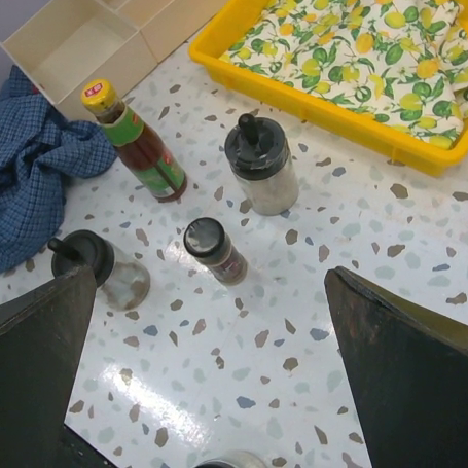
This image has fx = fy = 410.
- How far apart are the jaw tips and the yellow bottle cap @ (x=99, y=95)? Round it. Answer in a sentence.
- It measures 29 centimetres.
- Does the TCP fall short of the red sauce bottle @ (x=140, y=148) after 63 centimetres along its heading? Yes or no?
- No.
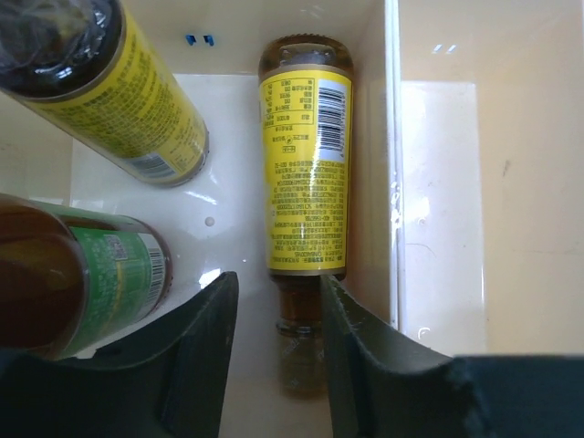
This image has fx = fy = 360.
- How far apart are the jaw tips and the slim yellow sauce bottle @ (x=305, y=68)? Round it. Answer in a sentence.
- It measures 9 centimetres.
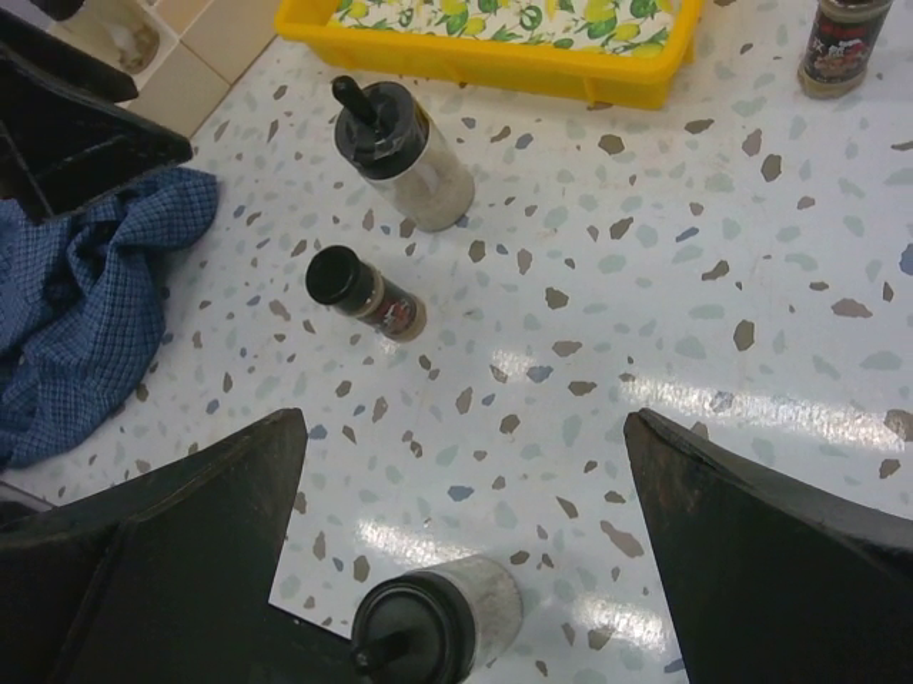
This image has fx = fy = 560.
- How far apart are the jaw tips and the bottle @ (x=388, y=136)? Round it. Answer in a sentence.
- It measures 27 centimetres.
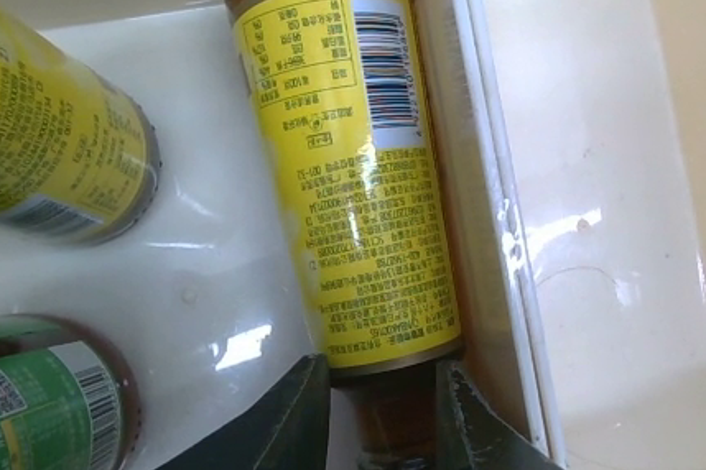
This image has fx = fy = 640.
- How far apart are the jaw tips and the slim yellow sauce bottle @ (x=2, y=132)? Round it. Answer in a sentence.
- It measures 9 centimetres.
